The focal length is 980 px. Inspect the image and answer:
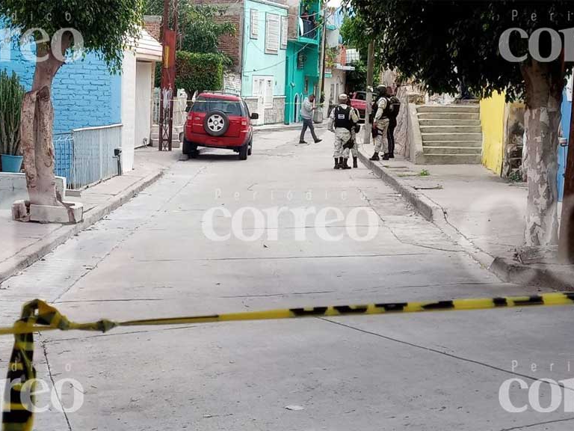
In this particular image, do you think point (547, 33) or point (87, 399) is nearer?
point (87, 399)

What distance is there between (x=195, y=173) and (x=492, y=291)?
48.4 feet

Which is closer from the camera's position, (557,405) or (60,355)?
(557,405)

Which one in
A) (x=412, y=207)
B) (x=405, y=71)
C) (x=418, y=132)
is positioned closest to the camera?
(x=405, y=71)

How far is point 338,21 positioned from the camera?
205ft

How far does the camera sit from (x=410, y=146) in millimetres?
25649

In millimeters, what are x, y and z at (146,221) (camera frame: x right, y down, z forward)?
(-2127, 85, 14880)

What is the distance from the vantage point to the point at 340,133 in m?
24.2

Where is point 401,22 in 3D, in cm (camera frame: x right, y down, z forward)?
(124, -208, 1061)

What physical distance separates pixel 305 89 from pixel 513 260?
165ft

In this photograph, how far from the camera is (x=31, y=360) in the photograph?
3797 mm

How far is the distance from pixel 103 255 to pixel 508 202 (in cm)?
732

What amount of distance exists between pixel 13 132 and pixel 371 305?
45.2 feet

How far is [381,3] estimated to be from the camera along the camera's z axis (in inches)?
409

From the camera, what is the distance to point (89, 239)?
507 inches

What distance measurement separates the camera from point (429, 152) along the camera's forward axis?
24.0 metres

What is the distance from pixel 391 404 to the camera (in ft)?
18.5

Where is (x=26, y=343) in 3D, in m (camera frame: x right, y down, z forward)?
(-0.99, 0.49, 3.74)

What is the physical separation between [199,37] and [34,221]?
32.1m

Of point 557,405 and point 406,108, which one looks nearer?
point 557,405

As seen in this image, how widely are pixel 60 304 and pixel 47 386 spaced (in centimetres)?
267

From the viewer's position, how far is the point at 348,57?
6562cm

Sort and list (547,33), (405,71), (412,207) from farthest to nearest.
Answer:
(412,207), (405,71), (547,33)
